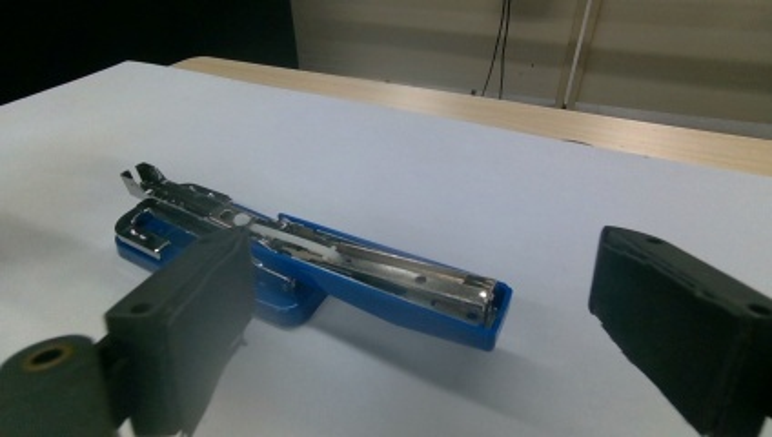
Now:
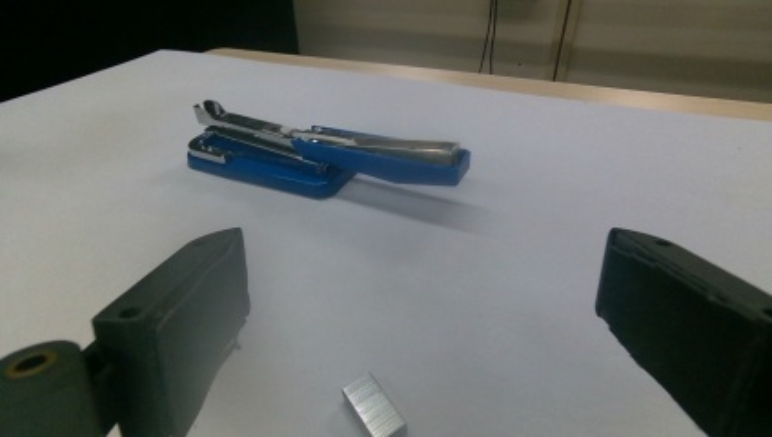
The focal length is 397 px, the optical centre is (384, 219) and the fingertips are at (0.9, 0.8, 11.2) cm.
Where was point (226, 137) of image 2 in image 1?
[164, 220]
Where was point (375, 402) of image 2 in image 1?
out of view
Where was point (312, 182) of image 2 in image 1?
[276, 305]
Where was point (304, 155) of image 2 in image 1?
[266, 263]
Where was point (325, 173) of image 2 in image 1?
[293, 291]
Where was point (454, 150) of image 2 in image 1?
[490, 293]
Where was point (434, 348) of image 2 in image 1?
out of view
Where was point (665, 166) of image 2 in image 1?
out of view
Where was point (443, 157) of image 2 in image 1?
[473, 306]
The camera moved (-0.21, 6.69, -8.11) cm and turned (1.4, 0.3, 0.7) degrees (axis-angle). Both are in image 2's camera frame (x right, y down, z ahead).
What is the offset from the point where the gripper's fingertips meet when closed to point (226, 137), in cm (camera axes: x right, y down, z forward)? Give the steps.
In image 1: (164, 220)
Lens distortion: small
Corrected for the turn = (164, 220) rotated by (-1.4, -0.3, -0.7) degrees = (161, 232)
Shift in y = 232 - 137 = 95 px
Pixels from centre = 232 - 219 = 13 px
Depth = (focal length * move down - pixels from centre * move ahead) / shift = (397 * 6.69 - 13 * (-8.11)) / 95 = (2655.93 - (-105.43)) / 95 = 2761.36 / 95 = 29.1 cm
Right of the camera = (x - centre x) * depth / focal length = (226 - 384) * 29.1 / 397 = -11.6 cm
Down from the camera = (y - centre y) * depth / focal length = (137 - 219) * 29.1 / 397 = -6.0 cm
From the fingertips = (right, down, depth) - fingertips = (-11.6, -6.0, 29.1) - (0.9, 0.8, 11.2) = (-12.5, -6.8, 17.9) cm
Is that point where the fingertips would close? no
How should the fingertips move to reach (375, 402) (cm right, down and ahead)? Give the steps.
In image 1: out of view, so can't triangulate
Estimated depth: about 14.4 cm
Right of the camera = (x - centre x) * depth / focal length = (375 - 384) * 14.4 / 397 = -0.3 cm
Down from the camera = (y - centre y) * depth / focal length = (402 - 219) * 14.4 / 397 = 6.6 cm
From the fingertips = (right, down, depth) - fingertips = (-0.3, 6.6, 14.4) - (0.9, 0.8, 11.2) = (-1.2, 5.8, 3.2) cm
Is that point where the fingertips would close? no
